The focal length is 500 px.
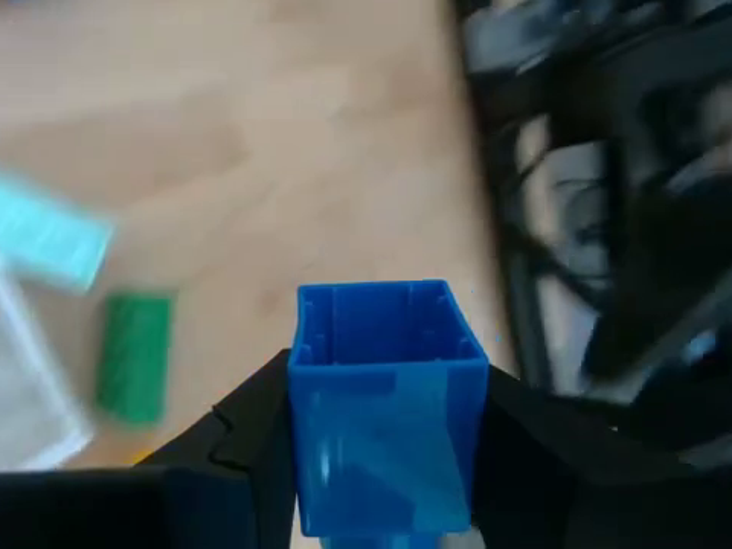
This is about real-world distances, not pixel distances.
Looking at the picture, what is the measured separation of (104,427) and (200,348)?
65 millimetres

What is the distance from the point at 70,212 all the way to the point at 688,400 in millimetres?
273

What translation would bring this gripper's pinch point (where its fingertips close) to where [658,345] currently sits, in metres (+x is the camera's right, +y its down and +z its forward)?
(0.089, 0.002, 0.050)

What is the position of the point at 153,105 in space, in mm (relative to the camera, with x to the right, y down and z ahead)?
(-114, -90, 256)

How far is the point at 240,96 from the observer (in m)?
0.299

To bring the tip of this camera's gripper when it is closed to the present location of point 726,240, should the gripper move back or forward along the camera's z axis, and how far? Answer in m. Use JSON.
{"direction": "forward", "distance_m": 0.057}

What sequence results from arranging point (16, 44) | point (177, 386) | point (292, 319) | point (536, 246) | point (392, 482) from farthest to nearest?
1. point (536, 246)
2. point (292, 319)
3. point (177, 386)
4. point (16, 44)
5. point (392, 482)

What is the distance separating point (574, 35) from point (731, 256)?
381mm

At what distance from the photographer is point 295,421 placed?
80 millimetres

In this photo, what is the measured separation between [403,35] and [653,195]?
29.9cm

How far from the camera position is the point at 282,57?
32.5cm

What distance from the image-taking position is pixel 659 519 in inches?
1.86

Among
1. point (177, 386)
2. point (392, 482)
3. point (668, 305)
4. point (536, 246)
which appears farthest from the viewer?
point (536, 246)

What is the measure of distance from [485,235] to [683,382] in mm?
338

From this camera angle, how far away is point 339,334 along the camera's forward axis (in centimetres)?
10.9

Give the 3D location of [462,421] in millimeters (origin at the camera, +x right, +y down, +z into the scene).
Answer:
(15, 24, 80)

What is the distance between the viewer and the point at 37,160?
0.702 feet

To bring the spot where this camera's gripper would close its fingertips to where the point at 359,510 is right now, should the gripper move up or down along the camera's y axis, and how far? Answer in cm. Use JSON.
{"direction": "down", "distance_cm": 2.0}

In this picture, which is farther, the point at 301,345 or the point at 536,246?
the point at 536,246

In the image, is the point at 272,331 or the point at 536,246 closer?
the point at 272,331

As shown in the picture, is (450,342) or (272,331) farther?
(272,331)

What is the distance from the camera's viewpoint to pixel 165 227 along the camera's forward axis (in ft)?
0.859

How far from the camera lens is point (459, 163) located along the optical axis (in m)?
0.495

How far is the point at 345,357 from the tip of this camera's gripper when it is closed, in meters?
0.007

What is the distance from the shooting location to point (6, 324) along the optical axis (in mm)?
191

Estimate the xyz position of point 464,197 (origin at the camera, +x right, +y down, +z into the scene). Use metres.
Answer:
(0.097, -0.077, 0.503)

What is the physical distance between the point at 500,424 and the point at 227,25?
0.964 ft
